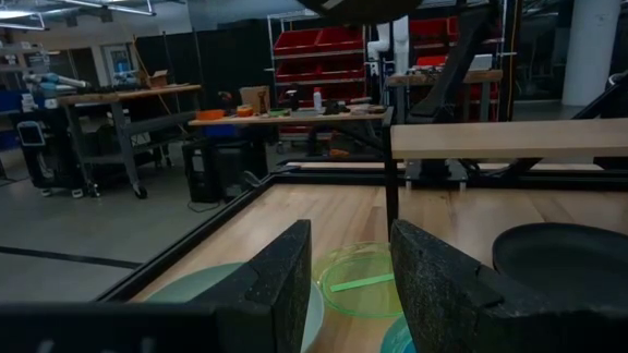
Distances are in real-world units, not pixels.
distance from the spot at pixel (x=68, y=13) to the spot at pixel (x=69, y=185)?
=> 277 cm
Roughly how far is the spot at pixel (x=155, y=52) from the spot at pixel (x=450, y=55) in the actual scene?
=> 441 cm
I need to know which is nearer the camera, the spot at pixel (x=68, y=13) or the spot at pixel (x=510, y=73).
=> the spot at pixel (x=510, y=73)
What depth would a depth sensor at the camera report for the spot at pixel (x=47, y=7)?
=> 483 cm
Can you tell if the spot at pixel (x=410, y=215) is closer to the camera than the spot at pixel (x=450, y=55)?
=> yep
